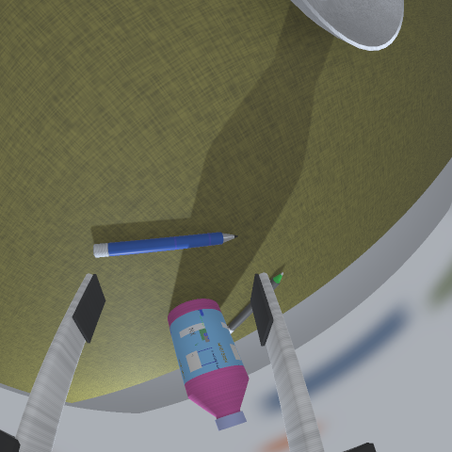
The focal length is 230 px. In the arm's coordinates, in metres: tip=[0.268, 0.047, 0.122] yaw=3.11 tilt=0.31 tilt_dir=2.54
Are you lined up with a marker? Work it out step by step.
Marker: at (160, 244)
Going straight down, the gripper lands at: (150, 186)
Error right in the image ~ 0.002 m
Error up in the image ~ -0.048 m
Image right, in the arm's axes = (cos(yaw), sin(yaw)) = (cos(3.11), sin(3.11)) = (-1.000, 0.032)
Image up, in the arm's axes = (-sin(yaw), cos(yaw)) = (-0.032, -1.000)
Move = error right * image right + error up * image up = 0.002 * (-1.000, 0.032) + (-0.048) * (-0.032, -1.000) = (0.000, 0.048) m
New position = tip + move = (0.268, 0.047) + (0.000, 0.048) = (0.268, 0.095) m
Distance to move = sqrt(0.000**2 + 0.048**2) = 0.048 m
Lined up (within 0.02 m)? 0.048 >= 0.02, so no
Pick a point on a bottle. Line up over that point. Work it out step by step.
Bottle: at (209, 361)
Going straight down, the gripper lands at: (150, 186)
Error right in the image ~ 0.024 m
Error up in the image ~ -0.151 m
Image right, in the arm's axes = (cos(yaw), sin(yaw)) = (cos(3.11), sin(3.11)) = (-1.000, 0.032)
Image up, in the arm's axes = (-sin(yaw), cos(yaw)) = (-0.032, -1.000)
Move = error right * image right + error up * image up = 0.024 * (-1.000, 0.032) + (-0.151) * (-0.032, -1.000) = (-0.019, 0.152) m
New position = tip + move = (0.268, 0.047) + (-0.019, 0.152) = (0.249, 0.199) m
Distance to move = sqrt((-0.019)**2 + 0.152**2) = 0.153 m
Lined up before moving (within 0.02 m)? 0.153 >= 0.02, so no
